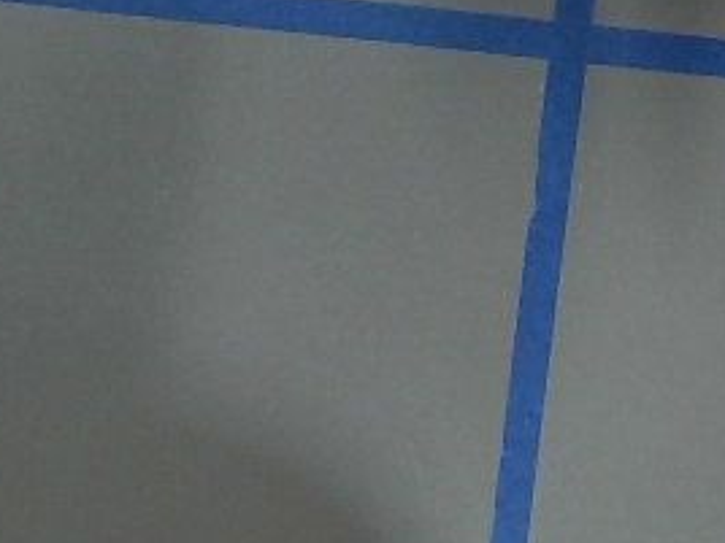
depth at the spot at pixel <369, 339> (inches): 13
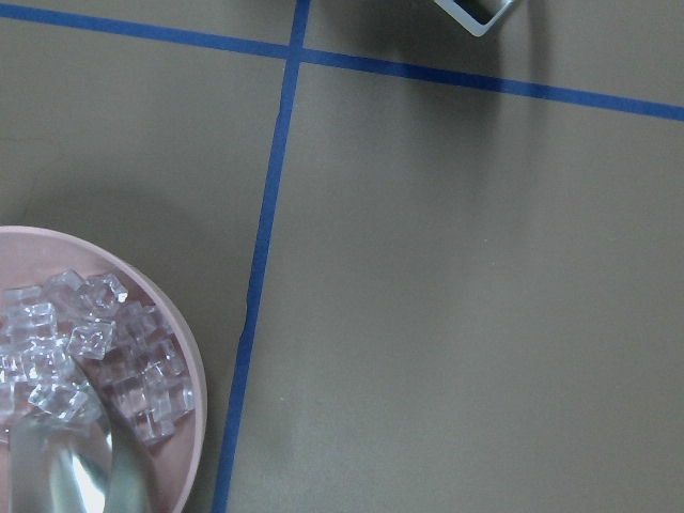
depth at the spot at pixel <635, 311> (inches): 14
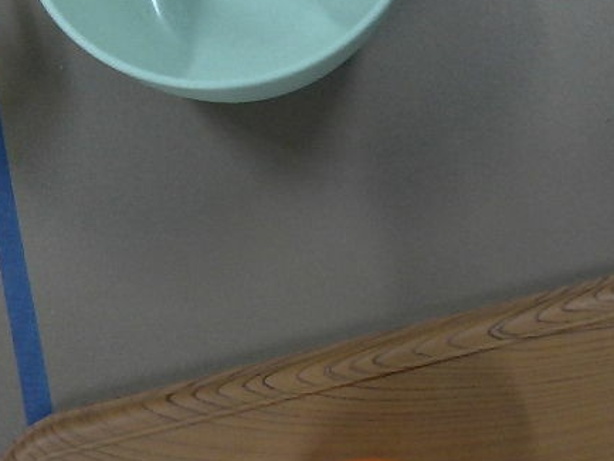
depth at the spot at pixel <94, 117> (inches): 11
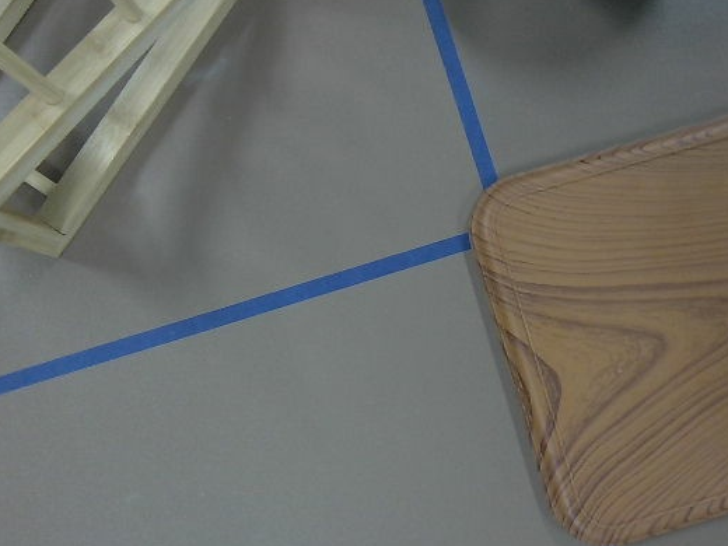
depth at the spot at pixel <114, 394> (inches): 15
